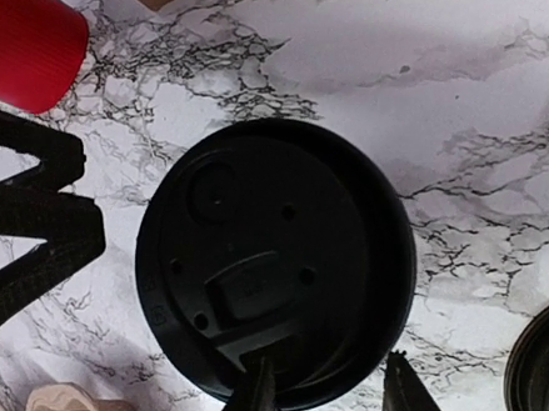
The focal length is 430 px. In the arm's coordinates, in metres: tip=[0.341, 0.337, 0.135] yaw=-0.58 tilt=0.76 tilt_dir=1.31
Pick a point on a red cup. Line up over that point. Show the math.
Red cup: pixel (10, 41)
Spot straight below the gripper: (329, 377)
Offset right in the image ≈ -0.260 m
Offset up in the image ≈ 0.182 m
Image right, in the arm's axes = (cos(yaw), sin(yaw)) = (cos(-0.58), sin(-0.58)) = (0.836, -0.548)
Image up, in the arm's axes = (-sin(yaw), cos(yaw)) = (0.548, 0.836)
Move = offset right × image right + offset up × image up = -0.260 × (0.836, -0.548) + 0.182 × (0.548, 0.836) = (-0.118, 0.295) m
Goal = tip + move = (0.341, 0.337) + (-0.118, 0.295) = (0.223, 0.632) m
Length of the move = √((-0.118)² + 0.295²) = 0.318 m
Lined up already (within 0.02 m)? 0.318 ≥ 0.02, so no
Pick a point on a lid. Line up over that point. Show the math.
Lid: pixel (277, 245)
Spot straight below the gripper: (329, 377)
Offset right in the image ≈ -0.013 m
Offset up in the image ≈ 0.033 m
Image right, in the arm's axes = (cos(yaw), sin(yaw)) = (cos(-0.58), sin(-0.58)) = (0.836, -0.548)
Image up, in the arm's axes = (-sin(yaw), cos(yaw)) = (0.548, 0.836)
Move = offset right × image right + offset up × image up = -0.013 × (0.836, -0.548) + 0.033 × (0.548, 0.836) = (0.007, 0.035) m
Goal = tip + move = (0.341, 0.337) + (0.007, 0.035) = (0.348, 0.372) m
Length of the move = √(0.007² + 0.035²) = 0.036 m
Lined up already (within 0.02 m)? 0.036 ≥ 0.02, so no
